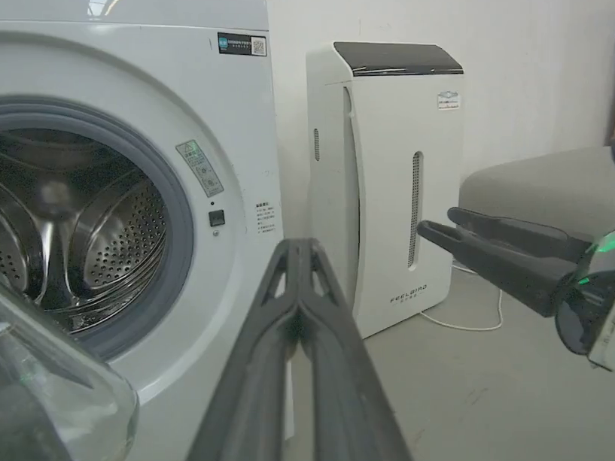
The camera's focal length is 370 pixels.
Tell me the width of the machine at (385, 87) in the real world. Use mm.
402 mm

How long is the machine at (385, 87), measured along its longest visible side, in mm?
738 mm

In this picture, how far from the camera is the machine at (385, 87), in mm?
791 mm

